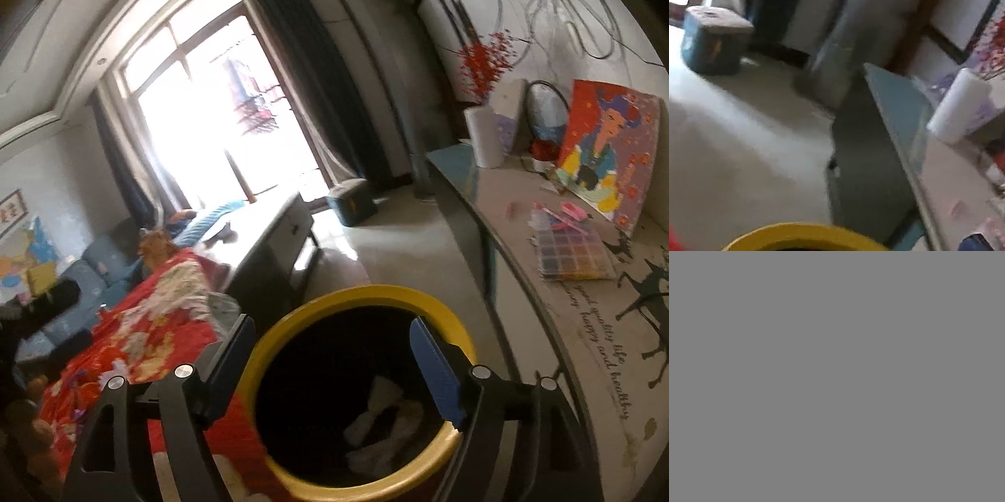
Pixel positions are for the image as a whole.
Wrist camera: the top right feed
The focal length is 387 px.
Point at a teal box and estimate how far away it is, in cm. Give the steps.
Pixel: (717, 46)
Endpoints: (681, 39), (749, 43)
Apparent size = sqrt((749 - 681)^2 + (43 - 39)^2) = 68 px
True size: about 31.4 cm
Depth = focal length * true size / apparent size = 387 * 31.4 / 68 = 178.7 cm
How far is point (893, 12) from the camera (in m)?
1.661
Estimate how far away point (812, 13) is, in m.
1.967
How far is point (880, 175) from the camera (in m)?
0.923
